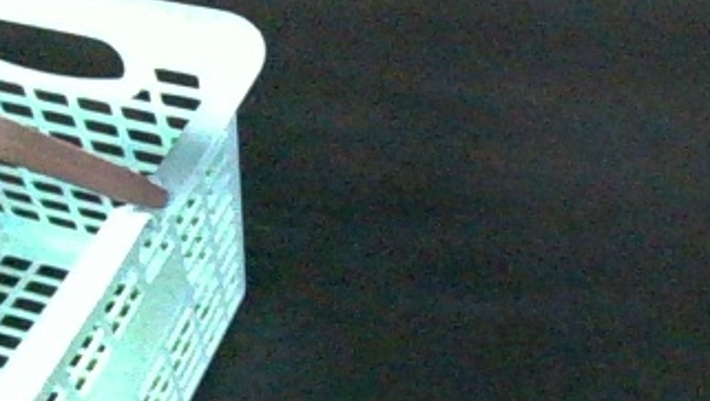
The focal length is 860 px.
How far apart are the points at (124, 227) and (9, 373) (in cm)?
7.0
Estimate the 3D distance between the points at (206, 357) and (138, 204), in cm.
20.2
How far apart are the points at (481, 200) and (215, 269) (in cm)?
24.1
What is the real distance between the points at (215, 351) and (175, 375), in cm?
4.2
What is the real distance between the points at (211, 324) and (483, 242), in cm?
18.1
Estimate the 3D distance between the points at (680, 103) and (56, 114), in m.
0.446
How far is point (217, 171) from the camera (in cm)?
45.9
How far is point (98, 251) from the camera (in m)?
0.344
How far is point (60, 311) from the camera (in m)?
0.324
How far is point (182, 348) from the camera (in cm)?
47.9
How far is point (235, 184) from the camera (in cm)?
47.7
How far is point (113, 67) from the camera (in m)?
0.482
